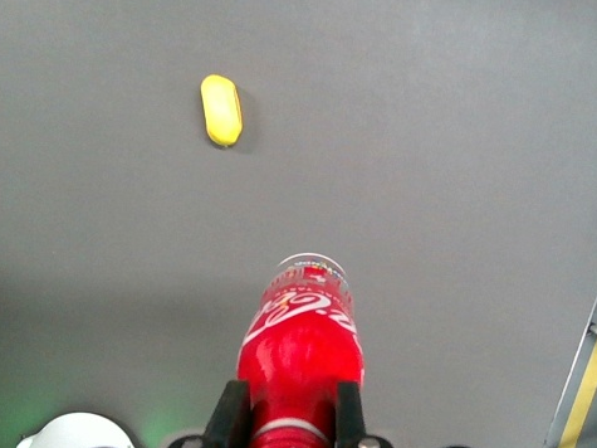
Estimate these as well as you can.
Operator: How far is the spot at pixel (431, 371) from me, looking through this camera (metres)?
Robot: approx. 0.691 metres
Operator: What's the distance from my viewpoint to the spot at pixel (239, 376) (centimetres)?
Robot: approx. 16.8 centimetres
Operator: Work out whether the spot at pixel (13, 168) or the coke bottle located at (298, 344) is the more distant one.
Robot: the spot at pixel (13, 168)
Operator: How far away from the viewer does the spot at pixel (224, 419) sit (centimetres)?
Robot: approx. 12.4 centimetres
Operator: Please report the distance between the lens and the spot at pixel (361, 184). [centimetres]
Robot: approx. 64.3 centimetres
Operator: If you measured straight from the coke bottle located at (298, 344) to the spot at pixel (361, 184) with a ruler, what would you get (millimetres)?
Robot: approx. 495 millimetres
